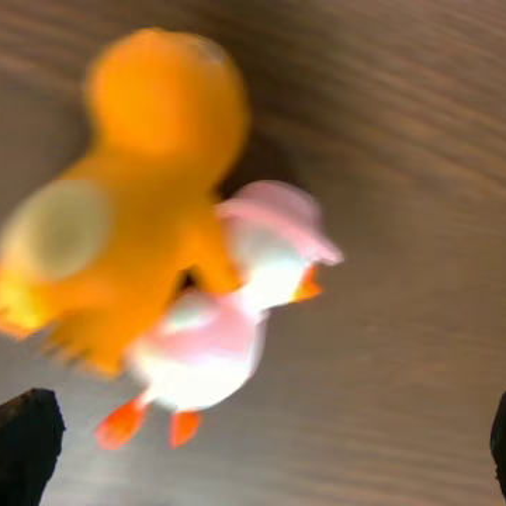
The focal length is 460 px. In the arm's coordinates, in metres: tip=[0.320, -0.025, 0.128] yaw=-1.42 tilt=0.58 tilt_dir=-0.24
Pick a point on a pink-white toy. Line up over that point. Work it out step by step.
Pink-white toy: pixel (196, 356)
Spot straight below the gripper: (213, 353)
Offset right in the picture: about -0.006 m
Offset up in the picture: about -0.001 m
Picture right, in the arm's axes = (cos(yaw), sin(yaw)) = (cos(-1.42), sin(-1.42)) = (0.150, -0.989)
Picture up, in the arm's axes = (-sin(yaw), cos(yaw)) = (0.989, 0.150)
Move = offset right * picture right + offset up * picture up = -0.006 * (0.150, -0.989) + (-0.001) * (0.989, 0.150) = (-0.002, 0.006) m
New position = tip + move = (0.320, -0.025) + (-0.002, 0.006) = (0.318, -0.019) m
Distance to move = sqrt((-0.002)^2 + 0.006^2) = 0.006 m
Lined up to begin with (within 0.02 m)? 0.006 < 0.02, so yes
